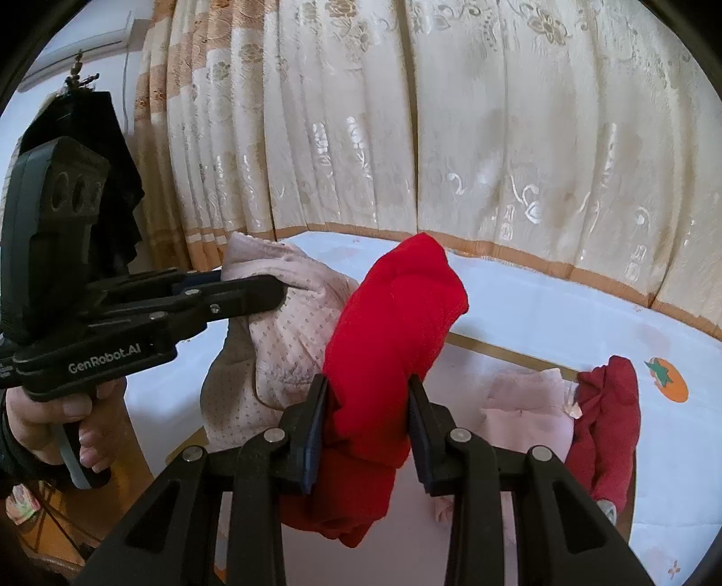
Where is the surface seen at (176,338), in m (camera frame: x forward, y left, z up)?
(0.091, 0.074, -0.011)

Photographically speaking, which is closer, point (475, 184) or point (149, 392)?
point (149, 392)

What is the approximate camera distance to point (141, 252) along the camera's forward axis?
3.701 ft

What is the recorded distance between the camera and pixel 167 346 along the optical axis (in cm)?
8.6

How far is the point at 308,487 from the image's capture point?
0.067 metres

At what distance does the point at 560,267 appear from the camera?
40.5 cm

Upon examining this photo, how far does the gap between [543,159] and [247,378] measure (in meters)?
0.487

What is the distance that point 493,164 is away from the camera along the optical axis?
390mm

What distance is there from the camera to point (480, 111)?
0.347 meters

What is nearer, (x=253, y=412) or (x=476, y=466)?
(x=476, y=466)

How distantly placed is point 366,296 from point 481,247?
0.445m

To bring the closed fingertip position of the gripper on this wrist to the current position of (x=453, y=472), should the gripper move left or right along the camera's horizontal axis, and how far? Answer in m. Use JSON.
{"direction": "right", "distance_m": 0.024}

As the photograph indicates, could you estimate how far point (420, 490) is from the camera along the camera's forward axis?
0.159 m

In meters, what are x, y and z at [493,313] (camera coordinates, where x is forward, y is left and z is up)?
(0.339, -0.170, -0.004)

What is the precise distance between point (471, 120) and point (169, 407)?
0.592 metres

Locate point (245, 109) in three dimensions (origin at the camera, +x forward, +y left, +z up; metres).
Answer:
(0.563, 0.327, 0.554)

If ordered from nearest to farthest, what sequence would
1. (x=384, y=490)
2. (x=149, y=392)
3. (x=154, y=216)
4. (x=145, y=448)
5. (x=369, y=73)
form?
(x=384, y=490), (x=145, y=448), (x=149, y=392), (x=369, y=73), (x=154, y=216)

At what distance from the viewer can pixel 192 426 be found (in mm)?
209

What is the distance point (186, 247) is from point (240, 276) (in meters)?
1.443

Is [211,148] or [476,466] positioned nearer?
[476,466]

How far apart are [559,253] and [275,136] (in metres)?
0.713

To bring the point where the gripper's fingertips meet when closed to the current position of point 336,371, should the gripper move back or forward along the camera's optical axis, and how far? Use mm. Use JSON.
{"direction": "back", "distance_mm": 24}

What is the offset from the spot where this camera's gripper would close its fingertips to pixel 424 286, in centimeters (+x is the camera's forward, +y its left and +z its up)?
(0.1, -2.8, 4.8)

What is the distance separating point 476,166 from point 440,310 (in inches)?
16.12

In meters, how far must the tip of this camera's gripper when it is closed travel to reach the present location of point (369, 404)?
0.034

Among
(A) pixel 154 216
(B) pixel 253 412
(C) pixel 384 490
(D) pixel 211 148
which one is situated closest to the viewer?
(C) pixel 384 490

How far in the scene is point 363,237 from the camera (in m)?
0.644
